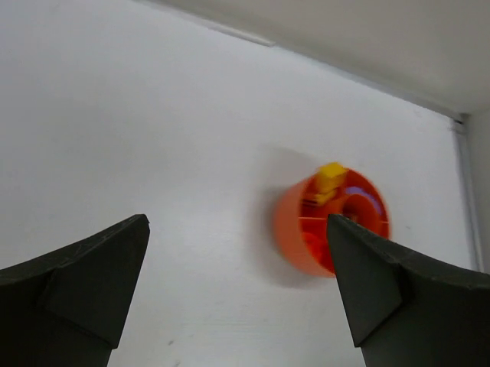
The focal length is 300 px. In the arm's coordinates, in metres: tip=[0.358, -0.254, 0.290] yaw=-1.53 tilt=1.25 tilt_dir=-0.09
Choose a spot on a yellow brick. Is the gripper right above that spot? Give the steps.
Yellow brick: pixel (331, 176)
Where the gripper would land: (167, 264)
Gap right in the picture ≈ 0.180 m
Gap up in the picture ≈ 0.105 m
Picture right, in the arm's axes = (cos(yaw), sin(yaw)) = (cos(-1.53), sin(-1.53)) = (0.041, -0.999)
Picture up, in the arm's axes = (-sin(yaw), cos(yaw)) = (0.999, 0.041)
Move = gap right * picture right + gap up * picture up = 0.180 * (0.041, -0.999) + 0.105 * (0.999, 0.041) = (0.112, -0.176) m
Target = tip + move = (0.358, -0.254) + (0.112, -0.176) = (0.470, -0.430) m
Distance to move = sqrt(0.112^2 + (-0.176)^2) = 0.209 m
Lined up (within 0.02 m)? 0.209 >= 0.02, so no
